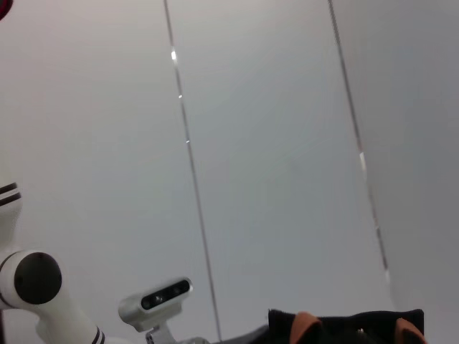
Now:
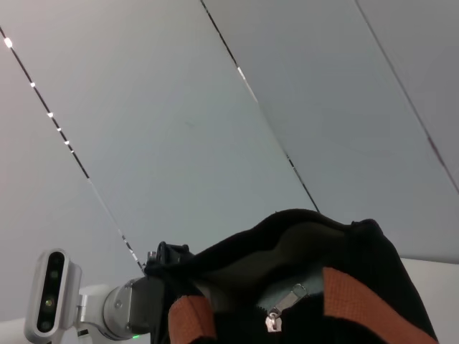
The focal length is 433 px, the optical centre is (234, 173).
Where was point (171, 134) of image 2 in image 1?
[277, 170]
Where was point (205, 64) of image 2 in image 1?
[326, 120]
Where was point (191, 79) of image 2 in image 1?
[310, 129]
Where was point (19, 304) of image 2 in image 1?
[100, 272]
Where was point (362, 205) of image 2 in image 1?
[445, 297]
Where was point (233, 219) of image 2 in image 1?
[308, 268]
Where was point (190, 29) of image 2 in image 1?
[323, 86]
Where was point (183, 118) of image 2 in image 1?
[292, 160]
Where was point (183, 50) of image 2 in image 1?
[311, 102]
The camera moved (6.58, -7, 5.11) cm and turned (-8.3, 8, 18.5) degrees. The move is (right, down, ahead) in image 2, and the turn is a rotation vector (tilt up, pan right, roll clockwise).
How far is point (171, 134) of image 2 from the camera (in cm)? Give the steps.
Match in image 1: (277, 170)
Lens distortion: small
With the camera's turn undone = (277, 170) rotated by (8.3, -8, -18.5) degrees = (204, 104)
Shift in x = 204 - 171 = 33 px
Pixels from centre = 204 - 234 = -30 px
Depth = (focal length * move right - pixels from centre * move ahead) / shift = (433 * 6.58 - (-30) * 5.11) / 33 = (2849.14 - (-153.3)) / 33 = 3002.44 / 33 = 91.0 cm
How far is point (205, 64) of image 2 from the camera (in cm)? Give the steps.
Match in image 1: (326, 120)
Lens distortion: small
With the camera's turn undone = (326, 120) rotated by (8.3, -8, -18.5) degrees = (235, 40)
Shift in x = 235 - 205 = 30 px
Pixels from centre = 235 - 234 = 1 px
Depth = (focal length * move right - pixels from centre * move ahead) / shift = (433 * 6.58 - 1 * 5.11) / 30 = (2849.14 - 5.11) / 30 = 2844.03 / 30 = 94.8 cm
